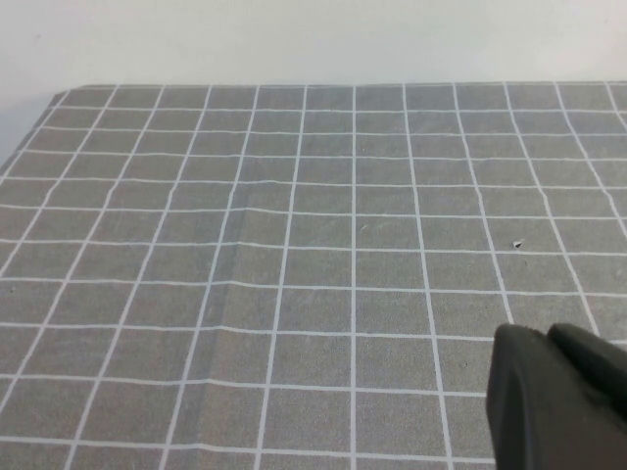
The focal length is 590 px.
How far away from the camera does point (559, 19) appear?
1.861 feet

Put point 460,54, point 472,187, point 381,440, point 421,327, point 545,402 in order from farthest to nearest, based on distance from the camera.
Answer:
point 460,54, point 472,187, point 421,327, point 381,440, point 545,402

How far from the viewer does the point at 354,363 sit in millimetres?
359

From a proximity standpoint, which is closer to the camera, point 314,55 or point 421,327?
point 421,327

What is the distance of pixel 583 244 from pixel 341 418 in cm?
22.9

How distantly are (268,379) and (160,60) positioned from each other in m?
0.381

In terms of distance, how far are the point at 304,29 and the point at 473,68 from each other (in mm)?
173

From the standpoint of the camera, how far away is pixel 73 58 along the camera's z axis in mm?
595

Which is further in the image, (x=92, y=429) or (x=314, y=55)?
(x=314, y=55)

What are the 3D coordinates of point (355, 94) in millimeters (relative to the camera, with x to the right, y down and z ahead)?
(40, -148, 602)

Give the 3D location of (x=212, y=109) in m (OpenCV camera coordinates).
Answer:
(-0.102, -0.130, 0.587)

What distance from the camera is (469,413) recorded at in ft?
1.098

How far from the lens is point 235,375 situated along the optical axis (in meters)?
0.353

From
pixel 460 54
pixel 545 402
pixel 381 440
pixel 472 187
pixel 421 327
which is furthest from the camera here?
pixel 460 54

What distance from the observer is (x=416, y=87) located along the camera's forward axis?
608mm

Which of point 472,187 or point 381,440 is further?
point 472,187

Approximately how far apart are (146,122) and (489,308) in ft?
1.196

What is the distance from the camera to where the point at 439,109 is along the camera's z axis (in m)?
0.576

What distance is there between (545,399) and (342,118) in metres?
0.503

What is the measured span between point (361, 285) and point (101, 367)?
17.3 centimetres

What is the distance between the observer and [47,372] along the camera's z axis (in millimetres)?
355

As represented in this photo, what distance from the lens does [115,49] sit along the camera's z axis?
0.589 m

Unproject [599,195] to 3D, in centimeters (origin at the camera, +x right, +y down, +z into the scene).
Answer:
(22.5, -3.6, 47.9)
